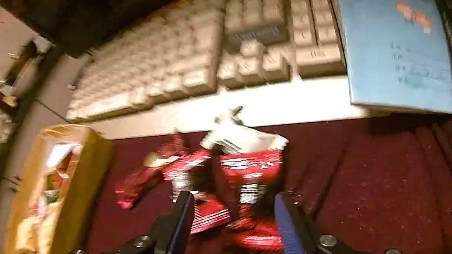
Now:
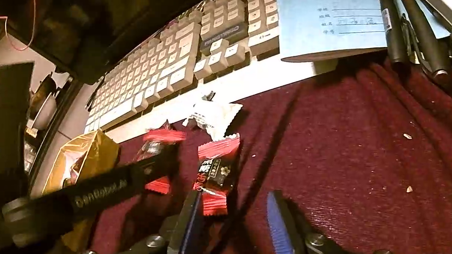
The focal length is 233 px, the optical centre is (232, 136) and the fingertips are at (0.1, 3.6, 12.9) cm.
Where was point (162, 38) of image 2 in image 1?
[171, 19]
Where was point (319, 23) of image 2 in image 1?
[392, 65]
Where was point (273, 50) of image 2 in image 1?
[325, 71]
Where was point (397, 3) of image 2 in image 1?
out of view
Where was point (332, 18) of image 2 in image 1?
[405, 63]
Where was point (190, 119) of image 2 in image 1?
[215, 143]
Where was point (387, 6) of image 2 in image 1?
out of view
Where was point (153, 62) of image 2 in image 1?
[159, 49]
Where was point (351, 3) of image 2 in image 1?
[421, 46]
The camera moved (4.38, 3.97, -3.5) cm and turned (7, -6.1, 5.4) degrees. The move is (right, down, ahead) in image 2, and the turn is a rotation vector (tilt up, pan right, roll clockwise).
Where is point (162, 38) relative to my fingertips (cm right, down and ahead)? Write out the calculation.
In image 1: (171, 19)
Lens distortion: large, but it mostly cancels out here
Corrected for the turn = (171, 19) rotated by (-7, 6.1, -5.4) degrees = (191, 59)
Parallax in x = 191 − 162 = 29 px
Pixels from centre = 191 − 232 = -41 px
Depth = (focal length × move right − pixels from centre × move ahead) ÷ parallax = (233 × 4.38 − (-41) × (-3.5)) ÷ 29 = (1020.54 − 143.5) ÷ 29 = 877.04 ÷ 29 = 30.2 cm
Right of the camera ≈ -10.1 cm
Down from the camera ≈ -14.1 cm
From the fingertips = (right, down, depth) − fingertips = (-10.1, -14.1, 30.2) − (0.1, 3.6, 12.9) = (-10.2, -17.7, 17.3) cm
Is that point where the fingertips would close? no
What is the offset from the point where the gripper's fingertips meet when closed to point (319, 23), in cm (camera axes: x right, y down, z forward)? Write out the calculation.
In image 1: (392, 65)
Lens distortion: too large to triangulate
Estimated depth ≈ 14.2 cm
Right of the camera ≈ 6.1 cm
Down from the camera ≈ -8.0 cm
From the fingertips = (right, down, depth) − fingertips = (6.1, -8.0, 14.2) − (0.1, 3.6, 12.9) = (6.0, -11.6, 1.3) cm
Is that point where the fingertips would close? no
